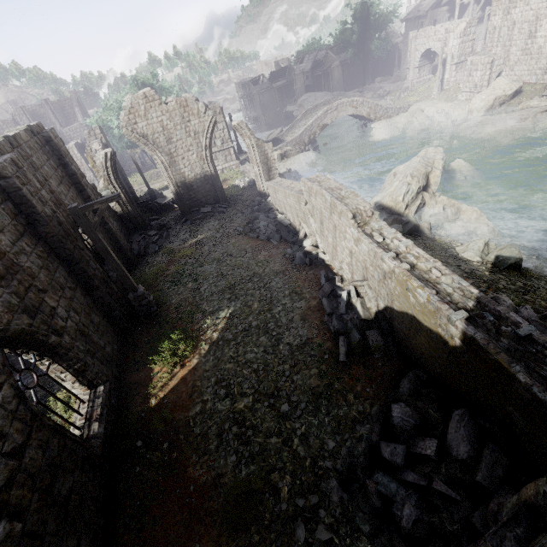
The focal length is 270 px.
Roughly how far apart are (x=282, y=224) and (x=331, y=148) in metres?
25.4

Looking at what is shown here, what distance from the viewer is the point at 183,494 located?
18.5 feet

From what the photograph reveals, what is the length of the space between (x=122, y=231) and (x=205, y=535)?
1616 cm

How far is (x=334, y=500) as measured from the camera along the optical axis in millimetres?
4902

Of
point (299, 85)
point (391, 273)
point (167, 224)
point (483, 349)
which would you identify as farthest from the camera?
point (299, 85)

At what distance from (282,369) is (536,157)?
25.1 m

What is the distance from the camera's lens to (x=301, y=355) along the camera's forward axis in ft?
24.9

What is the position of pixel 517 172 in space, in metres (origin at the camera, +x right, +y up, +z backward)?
(17.16, 7.12, -19.23)

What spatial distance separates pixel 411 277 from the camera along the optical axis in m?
5.46

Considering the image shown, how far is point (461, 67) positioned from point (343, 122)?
17426 mm

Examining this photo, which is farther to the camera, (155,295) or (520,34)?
(520,34)

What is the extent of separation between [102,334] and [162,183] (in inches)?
1023

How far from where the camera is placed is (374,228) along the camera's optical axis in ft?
24.2

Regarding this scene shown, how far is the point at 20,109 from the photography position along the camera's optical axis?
48.8 metres

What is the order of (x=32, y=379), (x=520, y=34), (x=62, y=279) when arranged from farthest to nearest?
1. (x=520, y=34)
2. (x=32, y=379)
3. (x=62, y=279)

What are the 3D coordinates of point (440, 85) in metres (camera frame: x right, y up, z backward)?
(20.47, 22.98, -33.50)

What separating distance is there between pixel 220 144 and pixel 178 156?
459 inches

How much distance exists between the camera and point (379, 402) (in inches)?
239

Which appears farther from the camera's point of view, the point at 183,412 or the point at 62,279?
the point at 62,279

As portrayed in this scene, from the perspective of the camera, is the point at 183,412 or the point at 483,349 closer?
the point at 483,349

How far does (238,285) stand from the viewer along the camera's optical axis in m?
11.1

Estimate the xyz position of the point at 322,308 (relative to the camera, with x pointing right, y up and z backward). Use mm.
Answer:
(1585, -1144, -8820)

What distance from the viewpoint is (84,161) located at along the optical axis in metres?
33.2
